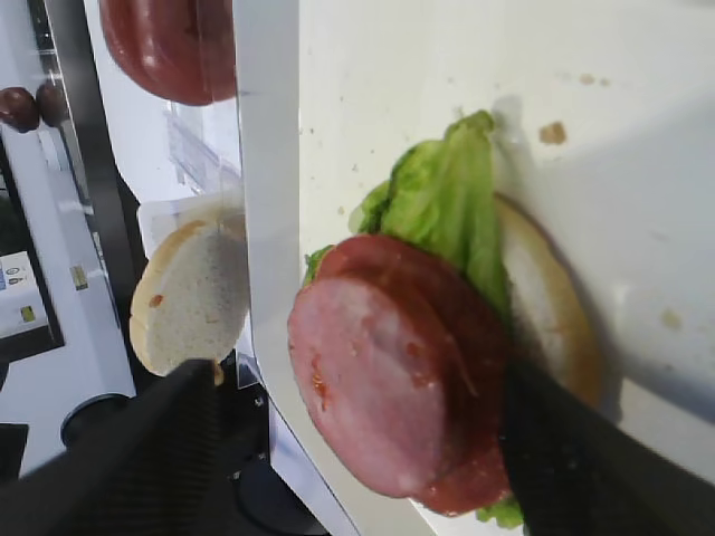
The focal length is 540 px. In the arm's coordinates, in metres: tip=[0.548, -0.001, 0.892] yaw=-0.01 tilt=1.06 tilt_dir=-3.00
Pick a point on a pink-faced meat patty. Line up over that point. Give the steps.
Pink-faced meat patty: pixel (373, 391)
Where the gripper would land: (415, 379)
Error right in the image ≈ -0.012 m
Error up in the image ≈ -0.011 m
Image right, in the arm's axes = (cos(yaw), sin(yaw)) = (cos(-0.01), sin(-0.01)) = (1.000, -0.010)
Image up, in the arm's axes = (-sin(yaw), cos(yaw)) = (0.010, 1.000)
Move = error right × image right + error up × image up = -0.012 × (1.000, -0.010) + (-0.011) × (0.010, 1.000) = (-0.012, -0.011) m
New position = tip + move = (0.548, -0.001) + (-0.012, -0.011) = (0.536, -0.012) m
Distance to move = √((-0.012)² + (-0.011)²) = 0.016 m
Lined up to begin with (within 0.02 m)? 0.016 < 0.02, so yes
